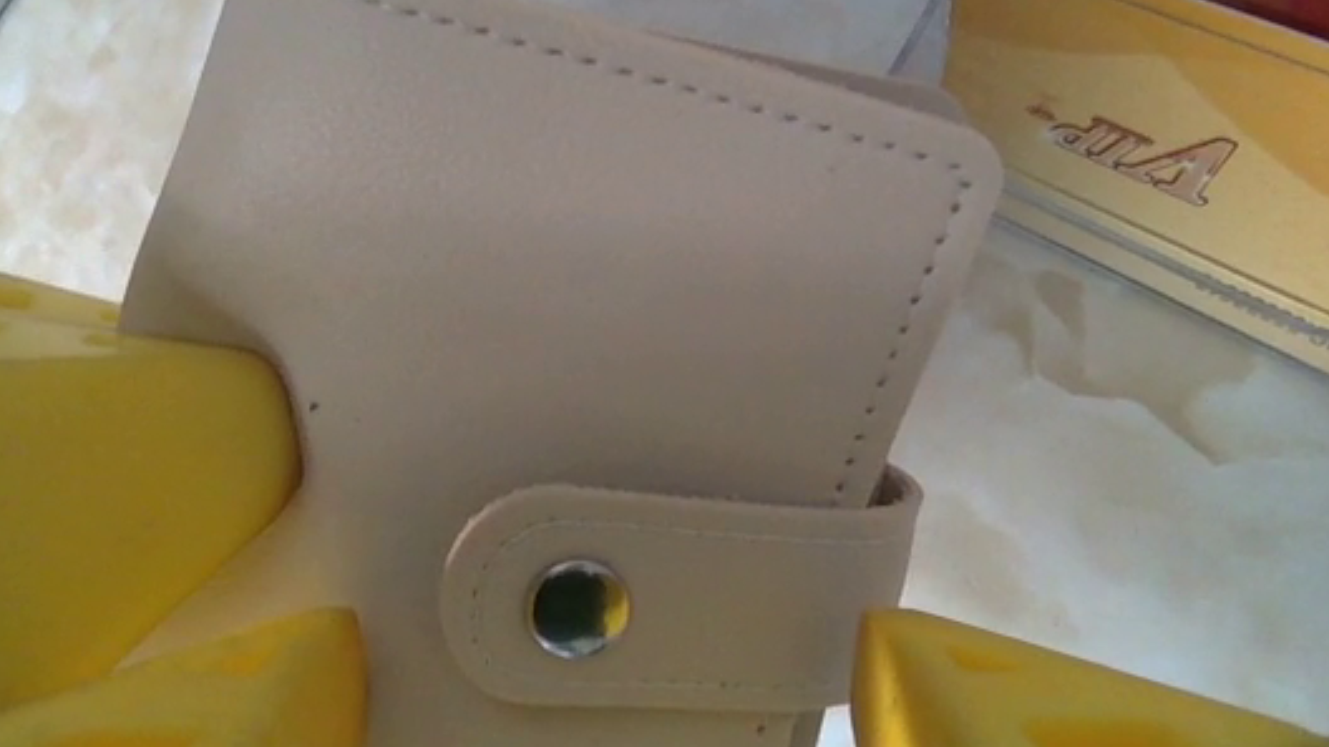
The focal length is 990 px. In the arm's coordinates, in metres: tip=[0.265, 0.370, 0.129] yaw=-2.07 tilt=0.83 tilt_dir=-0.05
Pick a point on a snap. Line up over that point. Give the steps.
Snap: pixel (577, 607)
Going straight down, the gripper lands at: (611, 658)
Offset right in the image ~ -0.001 m
Offset up in the image ~ 0.004 m
Image right, in the arm's axes = (cos(yaw), sin(yaw)) = (cos(-2.07), sin(-2.07)) = (-0.479, -0.878)
Image up, in the arm's axes = (-sin(yaw), cos(yaw)) = (0.878, -0.479)
Move = offset right * image right + offset up * image up = -0.001 * (-0.479, -0.878) + 0.004 * (0.878, -0.479) = (0.004, -0.001) m
Goal = tip + move = (0.265, 0.370) + (0.004, -0.001) = (0.269, 0.369) m
Length of the move = sqrt(0.004**2 + (-0.001)**2) = 0.004 m
Lined up already (within 0.02 m)? 0.004 < 0.02, so yes
